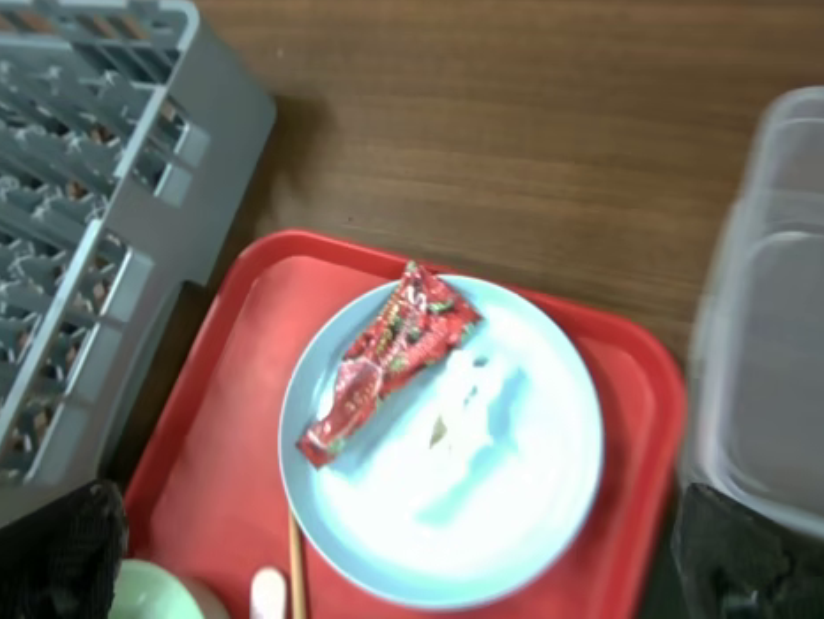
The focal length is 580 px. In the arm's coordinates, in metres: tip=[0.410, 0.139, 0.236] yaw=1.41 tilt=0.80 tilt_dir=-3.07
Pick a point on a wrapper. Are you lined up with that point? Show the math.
Wrapper: at (389, 356)
Where the gripper would land, going straight down: (500, 505)
Gap right in the image ~ -0.062 m
Gap up in the image ~ 0.086 m
Image right, in the arm's axes = (cos(yaw), sin(yaw)) = (cos(1.41), sin(1.41)) = (0.160, 0.987)
Image up, in the arm's axes = (-sin(yaw), cos(yaw)) = (-0.987, 0.160)
Move = gap right * image right + gap up * image up = -0.062 * (0.160, 0.987) + 0.086 * (-0.987, 0.160) = (-0.095, -0.047) m
Goal = tip + move = (0.410, 0.139) + (-0.095, -0.047) = (0.315, 0.092) m
Distance to move = sqrt((-0.095)**2 + (-0.047)**2) = 0.106 m
Lined up (within 0.02 m)? 0.106 >= 0.02, so no
